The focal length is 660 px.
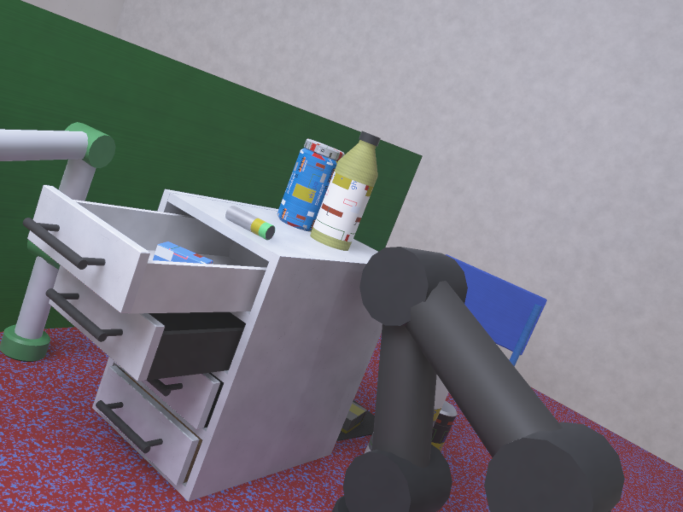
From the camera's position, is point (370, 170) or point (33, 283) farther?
point (33, 283)

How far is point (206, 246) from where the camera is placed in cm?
98.7

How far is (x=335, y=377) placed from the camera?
1.024 metres

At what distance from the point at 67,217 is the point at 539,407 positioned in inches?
21.82

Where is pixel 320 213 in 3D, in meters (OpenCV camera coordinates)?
(-0.031, -0.063, 0.984)

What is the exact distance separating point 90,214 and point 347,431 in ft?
2.249

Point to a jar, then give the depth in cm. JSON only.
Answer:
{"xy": [308, 184], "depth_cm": 100.0}

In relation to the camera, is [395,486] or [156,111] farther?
[156,111]

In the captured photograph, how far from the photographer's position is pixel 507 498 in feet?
2.121

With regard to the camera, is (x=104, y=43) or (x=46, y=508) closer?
(x=46, y=508)

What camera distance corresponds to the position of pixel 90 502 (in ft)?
2.606

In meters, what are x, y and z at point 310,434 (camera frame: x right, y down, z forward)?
(-0.049, 0.282, 1.039)

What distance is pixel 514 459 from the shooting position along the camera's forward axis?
64.5 cm

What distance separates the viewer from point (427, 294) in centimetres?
84.2

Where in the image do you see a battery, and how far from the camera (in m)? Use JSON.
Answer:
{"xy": [250, 223], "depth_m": 0.857}

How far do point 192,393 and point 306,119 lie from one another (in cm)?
96.8

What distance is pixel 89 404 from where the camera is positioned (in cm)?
99.7

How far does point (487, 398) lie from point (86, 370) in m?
0.687

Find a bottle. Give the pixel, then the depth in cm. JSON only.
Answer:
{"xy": [347, 194], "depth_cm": 96.0}

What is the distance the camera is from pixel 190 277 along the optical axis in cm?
72.6
